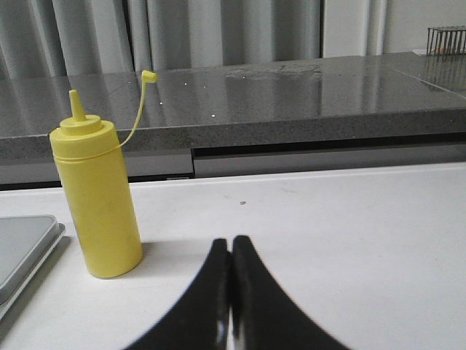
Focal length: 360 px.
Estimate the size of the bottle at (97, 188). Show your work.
Actual span ≈ 19.9 cm
Edge pixels: (69, 92), (122, 273)
Span in pixels = sqrt((122 - 69)^2 + (273 - 92)^2) = 189 px
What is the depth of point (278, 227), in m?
0.466
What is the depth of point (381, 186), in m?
0.541
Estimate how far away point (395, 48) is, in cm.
112.1
